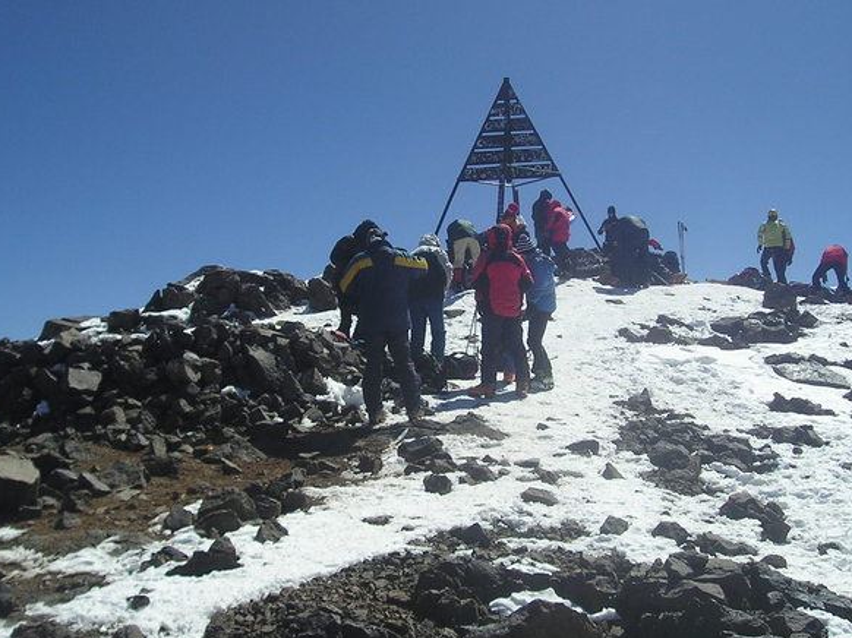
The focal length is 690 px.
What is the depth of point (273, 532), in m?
5.258
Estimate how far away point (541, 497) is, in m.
6.125
